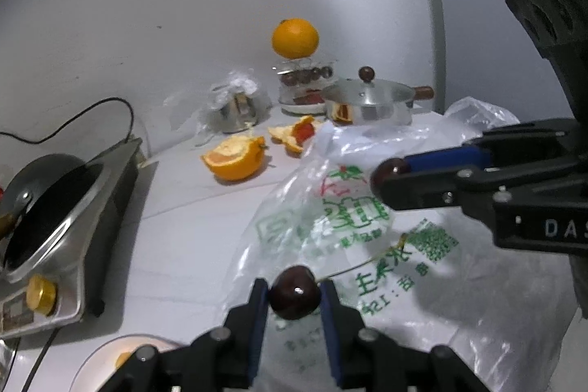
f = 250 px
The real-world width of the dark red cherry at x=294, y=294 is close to 2.4 cm.
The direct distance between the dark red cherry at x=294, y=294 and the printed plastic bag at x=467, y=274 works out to 17.2 cm.
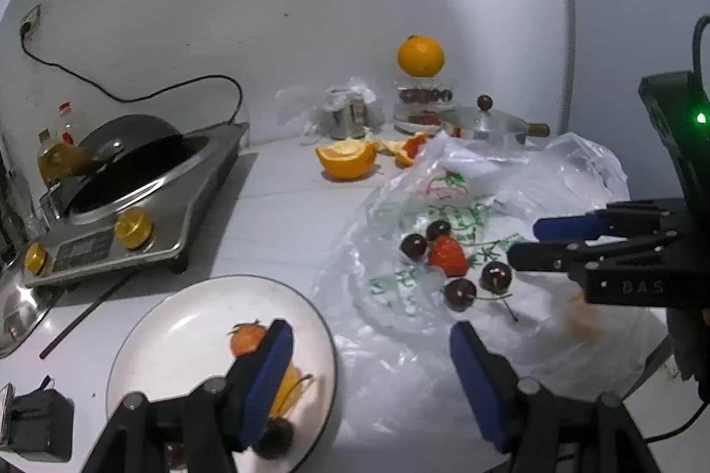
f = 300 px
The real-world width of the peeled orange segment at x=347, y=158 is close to 7.8 cm.
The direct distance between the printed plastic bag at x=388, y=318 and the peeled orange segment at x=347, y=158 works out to 25.2 cm.
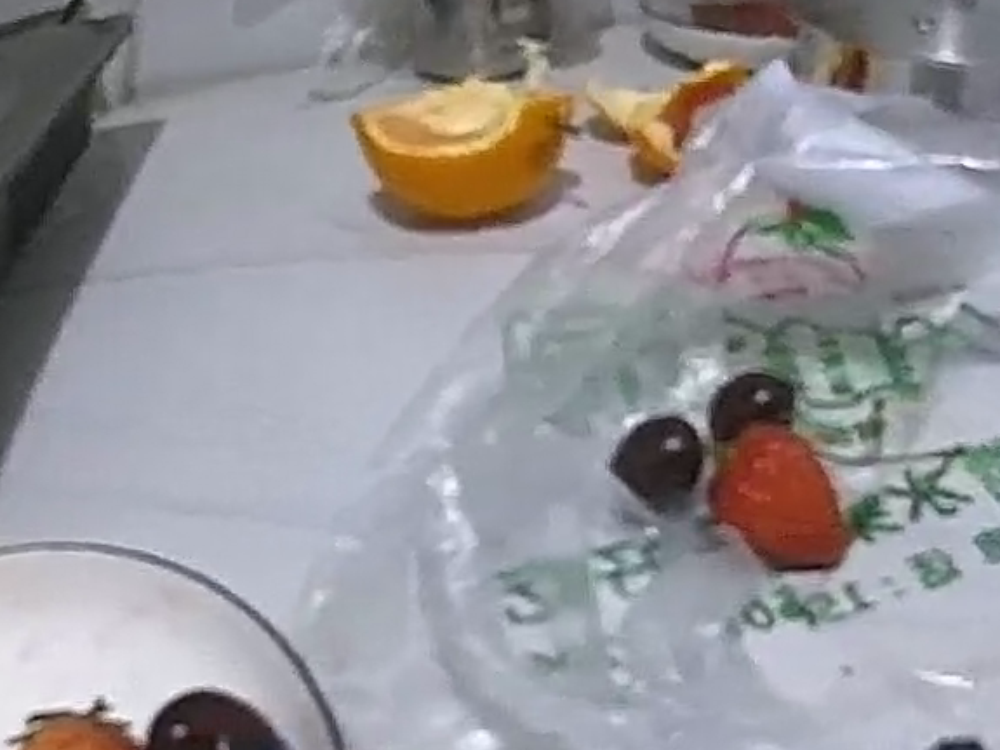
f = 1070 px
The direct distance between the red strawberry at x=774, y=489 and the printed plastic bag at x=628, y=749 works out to 7.8 cm.
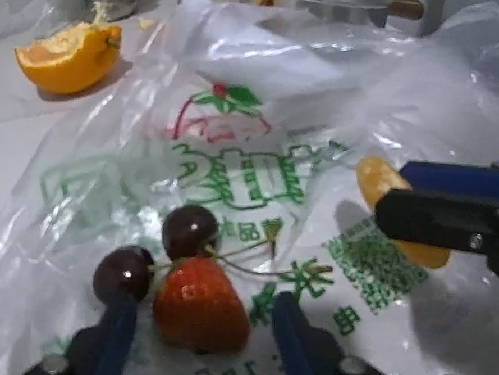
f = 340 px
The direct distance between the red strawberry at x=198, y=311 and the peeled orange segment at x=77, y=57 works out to 21.1 cm.
